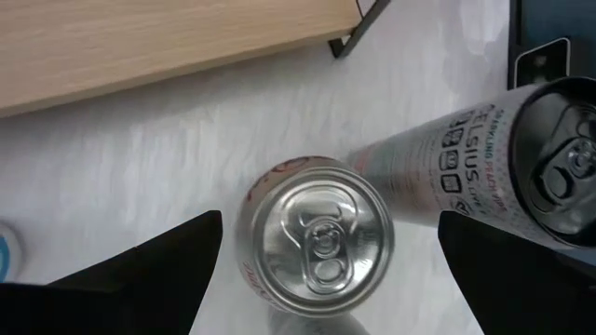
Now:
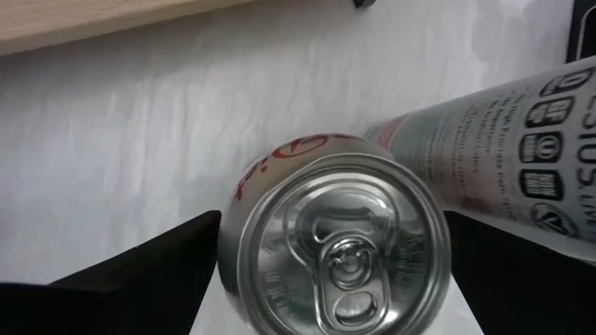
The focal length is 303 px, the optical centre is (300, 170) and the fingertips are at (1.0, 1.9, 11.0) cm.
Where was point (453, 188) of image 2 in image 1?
[406, 193]
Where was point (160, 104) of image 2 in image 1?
[176, 138]
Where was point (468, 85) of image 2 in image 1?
[430, 111]
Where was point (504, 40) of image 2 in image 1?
[457, 75]
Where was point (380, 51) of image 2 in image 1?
[356, 91]
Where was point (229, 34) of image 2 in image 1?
[232, 83]
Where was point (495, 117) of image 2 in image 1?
[427, 142]
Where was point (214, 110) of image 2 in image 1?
[220, 141]
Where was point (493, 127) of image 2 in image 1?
[425, 149]
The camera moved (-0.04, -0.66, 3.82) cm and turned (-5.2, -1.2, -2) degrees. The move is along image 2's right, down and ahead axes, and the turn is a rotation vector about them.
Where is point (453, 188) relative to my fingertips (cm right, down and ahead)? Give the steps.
Same point in image 1: (406, 193)
Lens distortion: small
With the camera's turn undone = (406, 193) rotated by (5.2, 1.2, 2) degrees = (412, 169)
Parallax in x = 412 - 453 = -41 px
Pixels from centre = 412 - 300 = 112 px
Depth = (focal length · move right - pixels from centre · move ahead) / parallax = (303 · (-0.04) - 112 · 3.82) / (-41) = (-12.12 - 427.84) / (-41) = -439.96 / (-41) = 10.7 cm
Right of the camera = (x - centre x) · depth / focal length = (453 - 300) · 10.7 / 303 = 5.4 cm
Down from the camera = (y - centre y) · depth / focal length = (188 - 170) · 10.7 / 303 = 0.6 cm
From the fingertips = (right, down, depth) - fingertips = (5.4, 0.6, 10.7) - (1.0, 1.9, 11.0) = (4.4, -1.3, -0.3) cm
Between the fingers? maybe
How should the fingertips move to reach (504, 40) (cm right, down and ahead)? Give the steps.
Same point in image 1: (457, 75)
Lens distortion: small
With the camera's turn undone = (457, 75) rotated by (5.2, 1.2, 2) degrees = (474, 49)
Parallax in x = 474 - 504 = -30 px
Pixels from centre = 474 - 300 = 174 px
Depth = (focal length · move right - pixels from centre · move ahead) / parallax = (303 · (-0.04) - 174 · 3.82) / (-30) = (-12.12 - 664.68) / (-30) = -676.8 / (-30) = 22.6 cm
Right of the camera ≈ 15.4 cm
Down from the camera ≈ -9.9 cm
From the fingertips = (right, down, depth) - fingertips = (15.4, -9.9, 22.6) - (1.0, 1.9, 11.0) = (14.4, -11.8, 11.6) cm
Between the fingers? no
